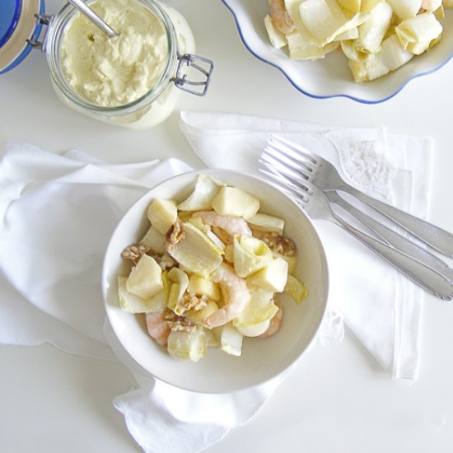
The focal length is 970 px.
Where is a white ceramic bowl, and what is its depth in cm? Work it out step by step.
Pixel: (254, 349)
Endpoints: (109, 319), (326, 275)
Size in the image = √((326 − 109)² + (319 − 275)²) = 221 px
Physical size ≈ 15.5 cm
Depth = focal length × physical size ÷ size in the image = 970 × 15.5 ÷ 221 = 68.0 cm
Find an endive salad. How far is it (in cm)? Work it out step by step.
Pixel: (210, 271)
Endpoints: (146, 322), (281, 218)
Size in the image = √((281 − 146)² + (322 − 218)²) = 170 px
Physical size ≈ 11.7 cm
Depth = focal length × physical size ÷ size in the image = 970 × 11.7 ÷ 170 = 66.8 cm
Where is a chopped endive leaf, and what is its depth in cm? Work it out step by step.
Pixel: (380, 61)
Endpoints: (352, 75), (403, 49)
Size in the image = √((403 − 352)² + (75 − 49)²) = 57 px
Physical size ≈ 4.1 cm
Depth = focal length × physical size ÷ size in the image = 970 × 4.1 ÷ 57 = 69.8 cm
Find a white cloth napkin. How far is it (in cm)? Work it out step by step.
Pixel: (346, 258)
Endpoints: (277, 119), (417, 374)
Size in the image = √((417 − 277)² + (374 − 119)²) = 291 px
Physical size ≈ 22.0 cm
Depth = focal length × physical size ÷ size in the image = 970 × 22.0 ÷ 291 = 73.3 cm
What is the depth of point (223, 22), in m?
0.740
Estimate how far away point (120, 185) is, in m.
0.723
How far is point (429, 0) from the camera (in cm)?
67.6
